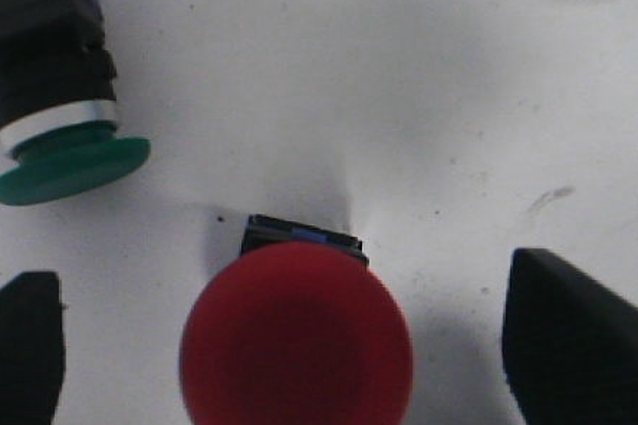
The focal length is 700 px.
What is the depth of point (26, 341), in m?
0.091
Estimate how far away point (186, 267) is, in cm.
18.8
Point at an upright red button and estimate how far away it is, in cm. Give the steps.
Position in the image: (296, 376)
Opposite edges: (185, 329), (411, 384)
Size in pixels = √((411 - 185)² + (384 - 329)²) = 233 px
True size ≈ 3.9 cm
Depth = focal length × true size / size in pixels = 700 × 3.9 / 233 = 11.7 cm
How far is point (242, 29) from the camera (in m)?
0.197
